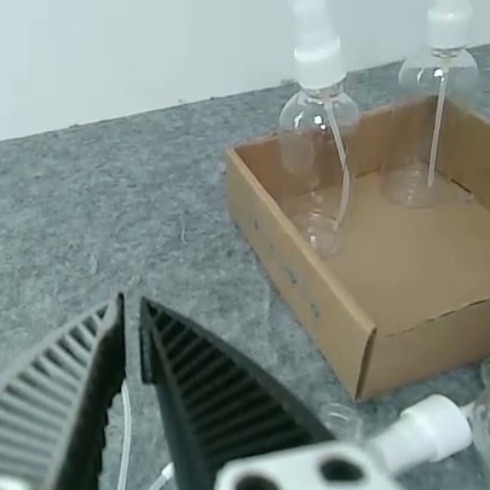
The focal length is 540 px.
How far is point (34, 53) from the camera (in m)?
0.44
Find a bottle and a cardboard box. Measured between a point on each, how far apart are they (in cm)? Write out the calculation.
Bottle: at (320, 116), depth ≈ 27.6 cm
Cardboard box: at (430, 290), depth ≈ 29.8 cm
Offset in the image plane ≈ 11.2 cm
Depth offset = 29.8 - 27.6 = 2.2 cm
Straight-line distance = sqrt(offset in the image plane^2 + depth offset^2) = sqrt(11.2^2 + 2.2^2) = 11.4 cm
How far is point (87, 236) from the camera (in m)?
0.36
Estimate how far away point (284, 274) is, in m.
0.29
